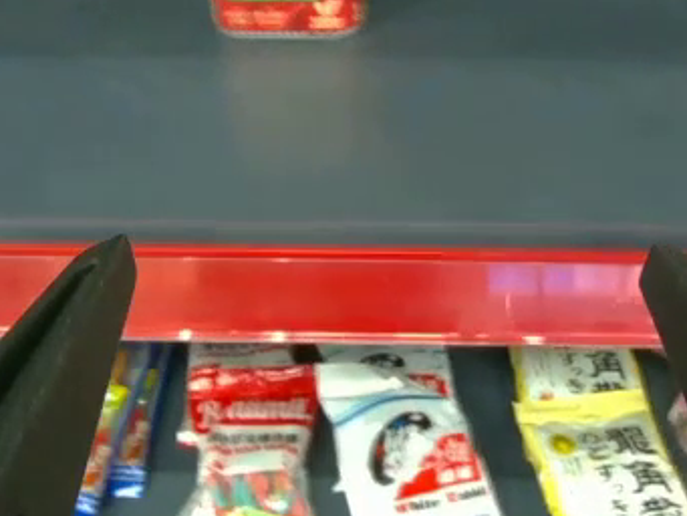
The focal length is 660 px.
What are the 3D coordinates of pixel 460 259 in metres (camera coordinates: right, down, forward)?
(0.044, 0.001, 0.251)

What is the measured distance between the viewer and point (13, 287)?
268 millimetres

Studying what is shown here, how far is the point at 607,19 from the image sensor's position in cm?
39.2

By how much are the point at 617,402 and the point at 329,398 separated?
0.952 ft

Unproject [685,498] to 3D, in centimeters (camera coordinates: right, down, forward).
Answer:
(30.7, 21.6, 58.2)

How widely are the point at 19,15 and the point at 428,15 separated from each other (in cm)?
24.7

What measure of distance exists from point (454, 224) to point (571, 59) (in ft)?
0.513

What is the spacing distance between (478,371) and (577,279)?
46.5 cm

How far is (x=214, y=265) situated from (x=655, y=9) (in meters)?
0.314

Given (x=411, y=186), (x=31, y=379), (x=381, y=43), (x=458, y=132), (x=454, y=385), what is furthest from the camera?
(x=454, y=385)

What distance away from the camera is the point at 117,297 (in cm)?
12.2

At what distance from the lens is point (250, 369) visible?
0.663 meters

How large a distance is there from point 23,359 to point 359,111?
24.8cm

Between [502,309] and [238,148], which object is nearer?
[502,309]

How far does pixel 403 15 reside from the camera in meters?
0.399

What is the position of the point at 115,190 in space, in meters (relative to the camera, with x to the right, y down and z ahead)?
(-0.097, -0.028, 0.284)

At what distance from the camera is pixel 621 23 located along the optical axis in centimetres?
38.8

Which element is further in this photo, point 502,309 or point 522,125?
point 522,125

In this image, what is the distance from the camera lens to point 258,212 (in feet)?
0.884

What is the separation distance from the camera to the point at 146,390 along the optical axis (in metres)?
0.668

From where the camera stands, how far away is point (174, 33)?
0.386 metres

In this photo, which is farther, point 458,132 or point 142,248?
point 458,132

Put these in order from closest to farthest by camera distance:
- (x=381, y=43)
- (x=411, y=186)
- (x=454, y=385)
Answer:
(x=411, y=186), (x=381, y=43), (x=454, y=385)
